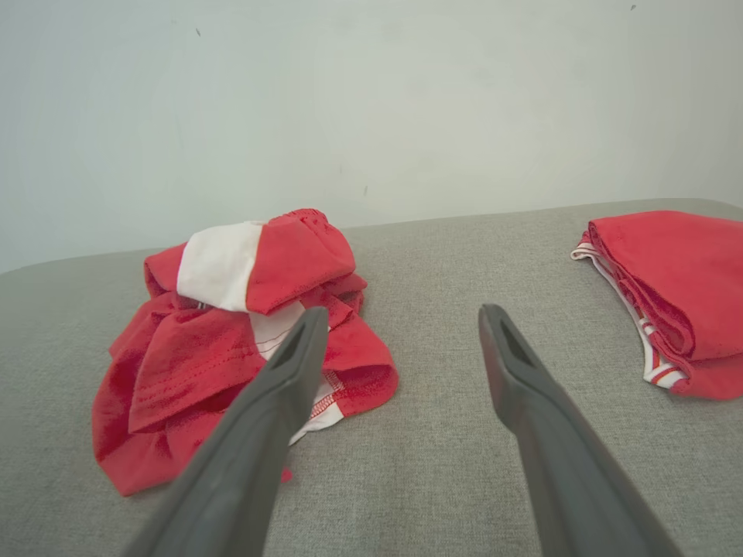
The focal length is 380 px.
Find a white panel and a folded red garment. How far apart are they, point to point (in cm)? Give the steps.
White panel: pixel (219, 262), depth ≈ 20.0 cm
Folded red garment: pixel (734, 279), depth ≈ 23.3 cm
Gap in the image plane ≈ 30.4 cm
Depth gap = 23.3 - 20.0 = 3.3 cm
Total distance = √(gap in the image plane² + depth gap²) = √(30.4² + 3.3²) = 30.6 cm
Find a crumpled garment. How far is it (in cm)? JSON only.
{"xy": [178, 363], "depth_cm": 18.1}
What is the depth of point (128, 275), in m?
0.41
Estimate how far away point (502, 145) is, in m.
0.55
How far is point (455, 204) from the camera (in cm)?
60.2
